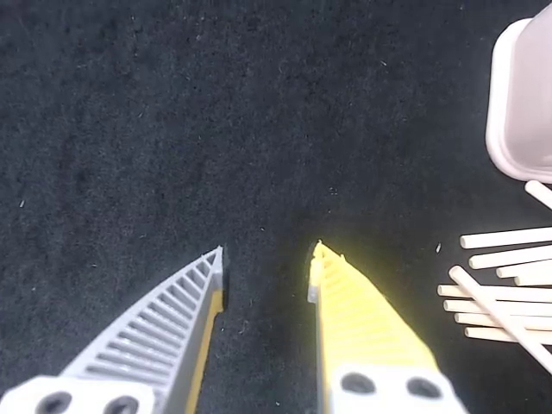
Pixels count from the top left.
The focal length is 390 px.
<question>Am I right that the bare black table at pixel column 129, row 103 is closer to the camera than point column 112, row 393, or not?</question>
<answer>No</answer>
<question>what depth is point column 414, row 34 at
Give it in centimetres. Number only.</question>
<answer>17.8</answer>
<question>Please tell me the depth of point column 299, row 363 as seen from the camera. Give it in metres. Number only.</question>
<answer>0.163</answer>
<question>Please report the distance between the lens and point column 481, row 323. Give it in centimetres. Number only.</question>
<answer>16.4</answer>
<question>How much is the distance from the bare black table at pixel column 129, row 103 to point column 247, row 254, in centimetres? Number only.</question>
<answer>8.5</answer>
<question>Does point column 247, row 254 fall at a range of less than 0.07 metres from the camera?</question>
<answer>No</answer>
